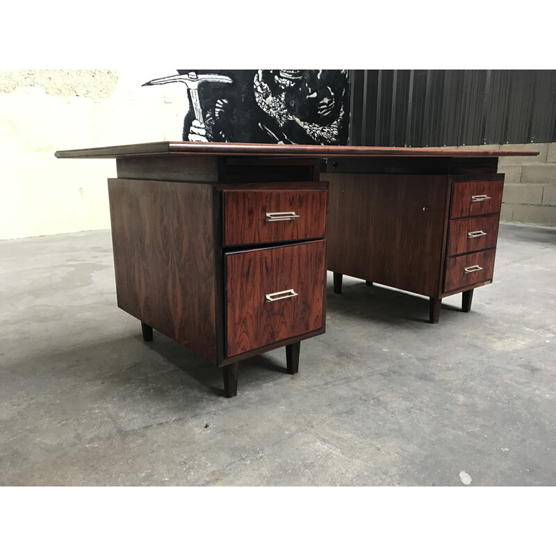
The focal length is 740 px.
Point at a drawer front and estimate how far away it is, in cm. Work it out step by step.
Position in the image: (274, 294)
Opposite edges: (226, 355), (325, 242)
Apparent span = sqrt((325 - 226)^2 + (355 - 242)^2) = 150 px
Physical span ≈ 44.0 cm
Distance from the camera = focal length * physical span / apparent span = 740 * 44.0 / 150 = 217.1 cm
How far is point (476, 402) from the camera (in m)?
2.164
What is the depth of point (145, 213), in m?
2.333
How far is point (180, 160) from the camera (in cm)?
213.9
